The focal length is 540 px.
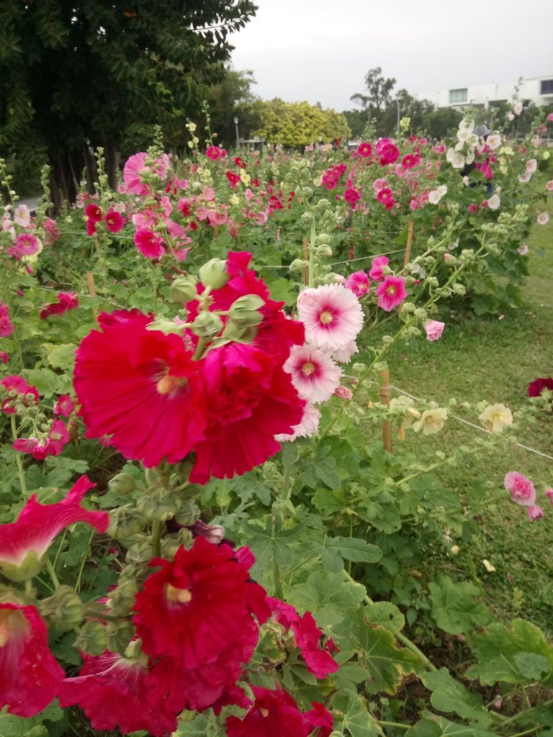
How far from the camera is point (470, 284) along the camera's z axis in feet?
16.8

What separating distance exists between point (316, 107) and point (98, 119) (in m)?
31.3

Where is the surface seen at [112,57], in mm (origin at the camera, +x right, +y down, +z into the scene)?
(-2648, -5035, 8688)

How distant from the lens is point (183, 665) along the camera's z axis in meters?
0.58

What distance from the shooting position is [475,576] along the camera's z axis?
217 cm

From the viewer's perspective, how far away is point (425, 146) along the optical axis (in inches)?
336

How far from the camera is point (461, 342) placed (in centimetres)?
492

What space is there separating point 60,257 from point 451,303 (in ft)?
13.6

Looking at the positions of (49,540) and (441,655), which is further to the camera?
(441,655)

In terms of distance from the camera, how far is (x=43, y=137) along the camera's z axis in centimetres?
985

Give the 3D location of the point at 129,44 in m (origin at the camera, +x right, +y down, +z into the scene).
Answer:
(-2.49, -5.47, 9.08)

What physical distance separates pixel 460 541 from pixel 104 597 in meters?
2.17

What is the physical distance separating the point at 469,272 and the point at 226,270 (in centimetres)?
491

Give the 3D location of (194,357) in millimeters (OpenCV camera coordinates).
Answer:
(-93, -13, 612)

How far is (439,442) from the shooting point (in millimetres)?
3414

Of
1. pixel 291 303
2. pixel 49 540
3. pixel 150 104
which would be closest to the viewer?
pixel 49 540

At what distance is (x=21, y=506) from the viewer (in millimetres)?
1821

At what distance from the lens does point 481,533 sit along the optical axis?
265cm

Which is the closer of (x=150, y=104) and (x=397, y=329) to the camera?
(x=397, y=329)

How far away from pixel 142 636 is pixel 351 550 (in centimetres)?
100

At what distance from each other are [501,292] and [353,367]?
4.18 metres

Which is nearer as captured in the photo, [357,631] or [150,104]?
[357,631]

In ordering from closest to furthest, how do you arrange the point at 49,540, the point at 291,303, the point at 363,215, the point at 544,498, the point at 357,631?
the point at 49,540 < the point at 357,631 < the point at 544,498 < the point at 291,303 < the point at 363,215
